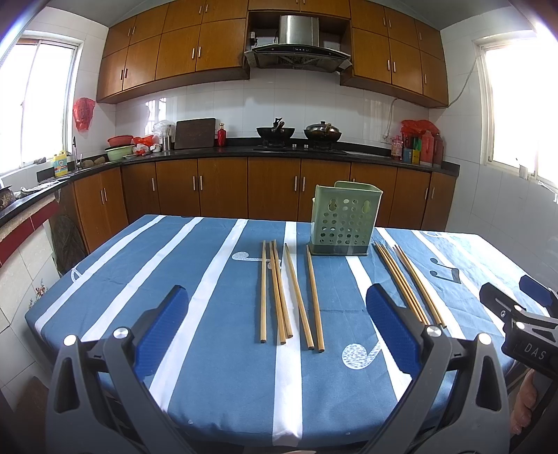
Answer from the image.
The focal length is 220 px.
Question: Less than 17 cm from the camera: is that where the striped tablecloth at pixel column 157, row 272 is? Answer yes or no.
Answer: No

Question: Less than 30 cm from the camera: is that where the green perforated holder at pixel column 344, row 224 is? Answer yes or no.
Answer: No

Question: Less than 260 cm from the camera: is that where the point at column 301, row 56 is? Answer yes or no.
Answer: Yes

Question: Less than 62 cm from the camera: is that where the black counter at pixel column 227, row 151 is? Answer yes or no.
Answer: No

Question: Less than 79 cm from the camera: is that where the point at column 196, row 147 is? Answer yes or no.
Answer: No

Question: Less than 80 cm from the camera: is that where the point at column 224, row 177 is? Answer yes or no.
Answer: No

